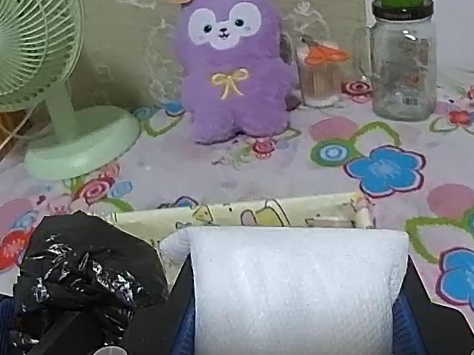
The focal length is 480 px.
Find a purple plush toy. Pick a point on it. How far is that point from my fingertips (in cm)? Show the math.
Where the fingertips would meet: at (301, 279), depth ≈ 12.9 cm
Purple plush toy: at (239, 81), depth ≈ 53.9 cm
Ahead = object depth − fingertip depth = 53.9 − 12.9 = 41.0 cm
Right of the fingertips ≈ -6.8 cm
Down from the fingertips ≈ -11.4 cm
Straight-line distance = √(ahead² + right² + down²) = √(41.0² + (-6.8)² + (-11.4)²) = 43.1 cm
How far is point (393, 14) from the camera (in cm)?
49.0
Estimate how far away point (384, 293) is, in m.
0.101
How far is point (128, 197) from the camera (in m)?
0.489
